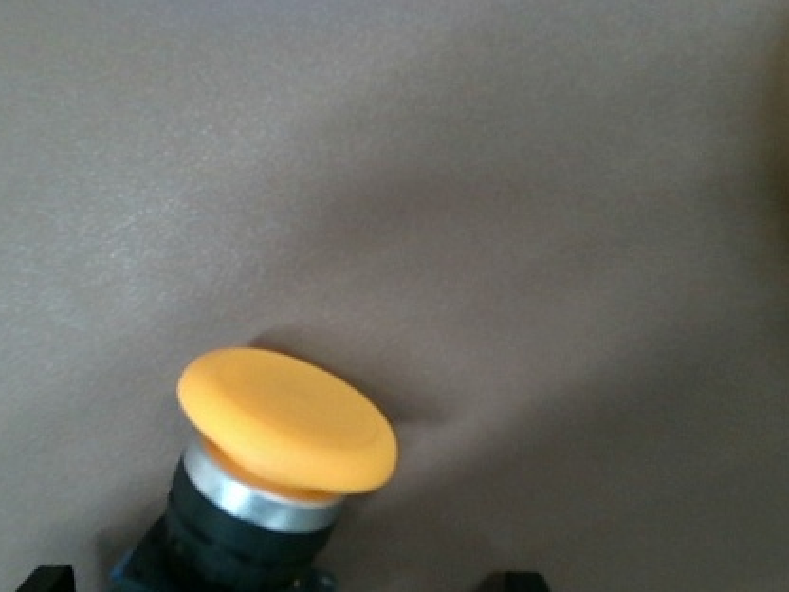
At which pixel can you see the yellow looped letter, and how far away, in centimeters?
no yellow looped letter in view
Find the yellow button and give the pixel.
(285,422)
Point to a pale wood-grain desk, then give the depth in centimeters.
no pale wood-grain desk visible
